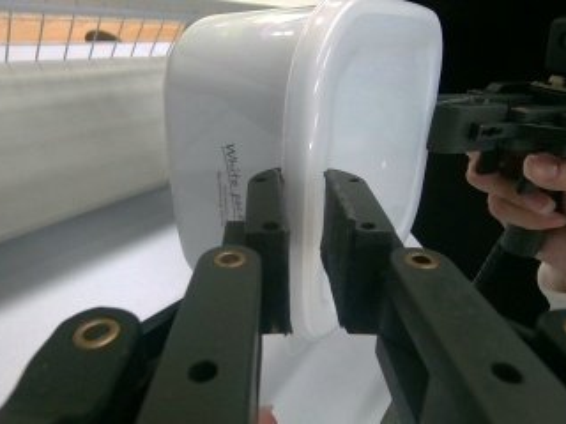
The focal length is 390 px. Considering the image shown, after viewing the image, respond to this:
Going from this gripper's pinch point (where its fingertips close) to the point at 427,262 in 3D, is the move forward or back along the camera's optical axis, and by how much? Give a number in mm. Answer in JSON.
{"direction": "back", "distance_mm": 31}

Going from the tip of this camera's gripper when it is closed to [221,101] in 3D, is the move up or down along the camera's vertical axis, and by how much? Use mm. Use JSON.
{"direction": "up", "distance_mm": 38}

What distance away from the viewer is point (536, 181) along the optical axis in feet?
0.702

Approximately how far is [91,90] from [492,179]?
1.172 ft

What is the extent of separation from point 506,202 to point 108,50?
41.2 cm

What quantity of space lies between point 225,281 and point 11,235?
264 millimetres

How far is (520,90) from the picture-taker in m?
0.255

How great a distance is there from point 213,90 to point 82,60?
0.311 metres

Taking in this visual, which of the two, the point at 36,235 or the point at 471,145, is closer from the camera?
the point at 471,145

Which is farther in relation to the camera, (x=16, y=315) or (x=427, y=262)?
(x=16, y=315)

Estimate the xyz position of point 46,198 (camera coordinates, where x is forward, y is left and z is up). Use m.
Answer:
(0.288, 0.180, 0.010)

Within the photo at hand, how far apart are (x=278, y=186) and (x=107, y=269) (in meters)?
0.246

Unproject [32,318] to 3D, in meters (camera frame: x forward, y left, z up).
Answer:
(0.254, 0.168, -0.072)

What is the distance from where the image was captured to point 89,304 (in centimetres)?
27.9

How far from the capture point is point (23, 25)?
36.7 centimetres

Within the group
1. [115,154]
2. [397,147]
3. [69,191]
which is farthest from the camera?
[115,154]

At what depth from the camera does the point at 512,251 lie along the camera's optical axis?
27.9 centimetres

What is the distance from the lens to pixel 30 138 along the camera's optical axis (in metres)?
0.306

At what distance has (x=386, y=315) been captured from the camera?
8.1 centimetres

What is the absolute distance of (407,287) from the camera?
6.8cm

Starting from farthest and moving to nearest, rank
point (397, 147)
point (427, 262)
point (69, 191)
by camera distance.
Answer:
point (69, 191) > point (397, 147) > point (427, 262)

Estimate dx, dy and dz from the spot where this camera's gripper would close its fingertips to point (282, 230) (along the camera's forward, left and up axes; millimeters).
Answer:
(-26, 3, -8)

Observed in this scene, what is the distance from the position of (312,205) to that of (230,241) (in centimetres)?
3.9

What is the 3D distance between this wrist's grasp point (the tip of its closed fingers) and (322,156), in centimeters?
1.8

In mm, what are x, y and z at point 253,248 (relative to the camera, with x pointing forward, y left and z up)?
(81, 6, -8)

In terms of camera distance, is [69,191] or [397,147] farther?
[69,191]

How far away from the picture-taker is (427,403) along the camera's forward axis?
6.0 cm
